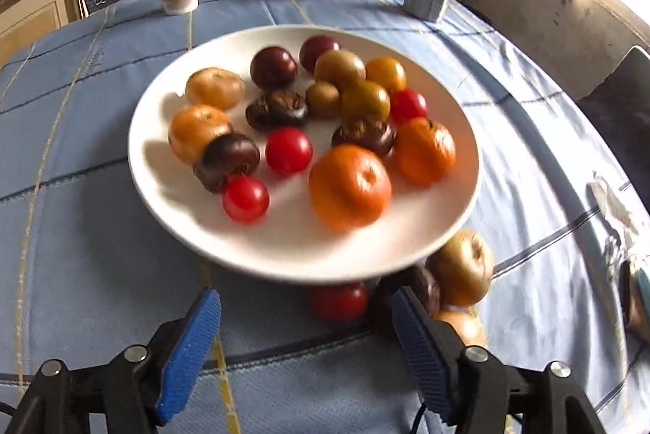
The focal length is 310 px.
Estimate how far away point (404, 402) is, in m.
0.145
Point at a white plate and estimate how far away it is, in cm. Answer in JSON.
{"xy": [289, 245], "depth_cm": 17.7}
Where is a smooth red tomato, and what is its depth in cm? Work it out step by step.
Location: (331, 302)
Edge pixels: (311, 306), (367, 300)
Span in pixels = √((367 − 311)² + (306 − 300)²) = 56 px
Physical span ≈ 2.9 cm
Distance from the camera = focal length × physical span / span in pixels = 310 × 2.9 / 56 = 16.1 cm
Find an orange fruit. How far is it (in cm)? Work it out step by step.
Location: (350, 185)
Edge pixels: (330, 150), (367, 225)
Span in pixels = √((367 − 330)² + (225 − 150)²) = 84 px
Physical span ≈ 4.5 cm
Distance from the camera = focal length × physical span / span in pixels = 310 × 4.5 / 84 = 16.6 cm
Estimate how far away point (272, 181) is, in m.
0.203
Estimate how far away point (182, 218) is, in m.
0.163
